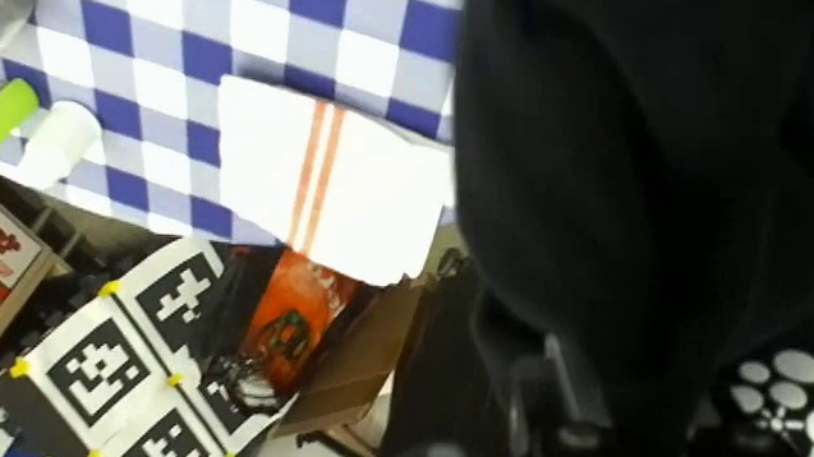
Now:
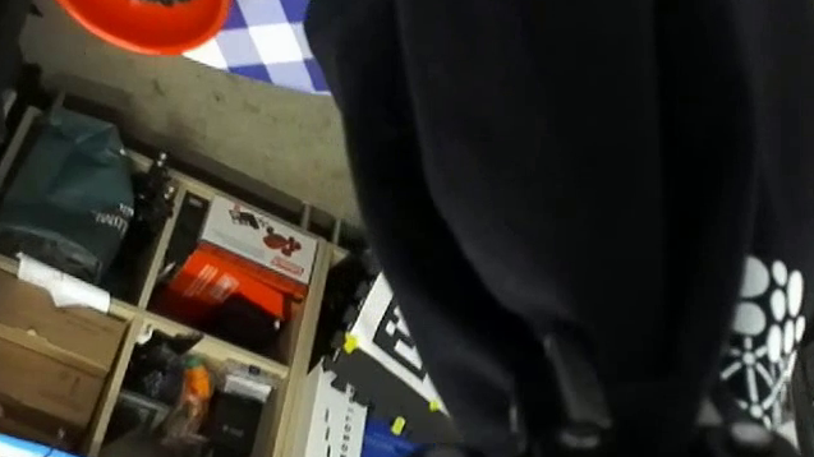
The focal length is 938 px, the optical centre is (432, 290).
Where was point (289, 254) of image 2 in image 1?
[2, 251]
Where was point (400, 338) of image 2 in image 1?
[81, 379]
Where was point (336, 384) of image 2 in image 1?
out of view
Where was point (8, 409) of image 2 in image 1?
out of view
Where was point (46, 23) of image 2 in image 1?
out of view
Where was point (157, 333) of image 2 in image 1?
out of view
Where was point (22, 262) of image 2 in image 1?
out of view
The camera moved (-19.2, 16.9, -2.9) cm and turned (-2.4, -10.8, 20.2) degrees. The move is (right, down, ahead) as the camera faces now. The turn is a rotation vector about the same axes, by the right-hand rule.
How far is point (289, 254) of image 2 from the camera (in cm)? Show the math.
Match in image 1: (2, 251)
Lens distortion: small
With the camera's turn undone = (2, 251) rotated by (2.4, 10.8, -20.2) degrees = (203, 328)
Disparity in x = 203 - 289 = -86 px
Pixels from centre = 203 - 432 = -229 px
Depth = (focal length · move right - pixels from centre · move ahead) / disparity = (938 · (-19.2) - (-229) · (-2.9)) / (-86) = (-18009.6 - 664.1) / (-86) = -18673.7 / (-86) = 217.1 cm
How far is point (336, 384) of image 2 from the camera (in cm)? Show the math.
Match in image 1: out of view, so can't triangulate
Depth ≈ 200.5 cm
